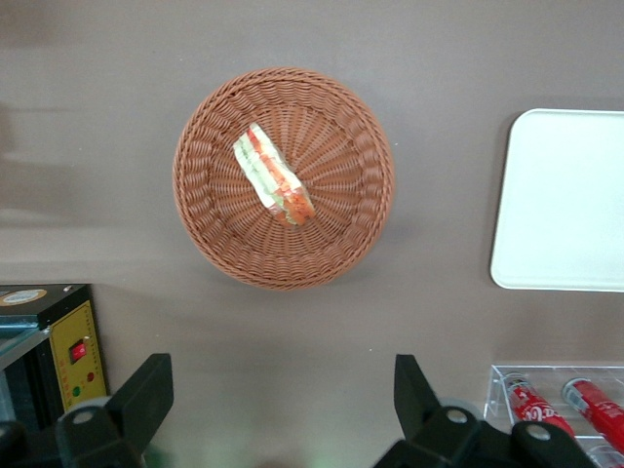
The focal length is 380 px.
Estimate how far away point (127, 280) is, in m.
0.591
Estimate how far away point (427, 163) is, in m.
0.546
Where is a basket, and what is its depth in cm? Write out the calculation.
Pixel: (332, 141)
Edges: (283, 67), (283, 289)
Apparent size = 289 - 67 = 222 px
Actual size ≈ 29.0 cm
Distance = focal length · actual size / apparent size = 380 · 29.0 / 222 = 49.6 cm
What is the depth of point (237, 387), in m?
0.634
